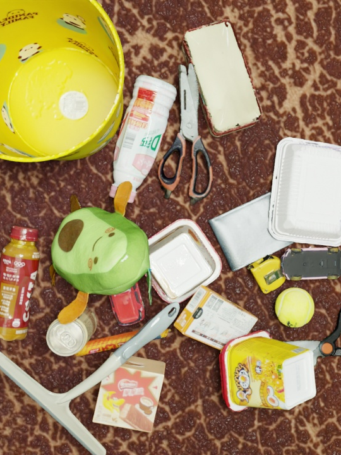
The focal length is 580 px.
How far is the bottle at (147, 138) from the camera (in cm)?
92.1
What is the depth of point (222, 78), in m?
0.886
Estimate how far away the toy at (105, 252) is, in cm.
84.8
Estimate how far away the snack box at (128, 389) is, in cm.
92.3
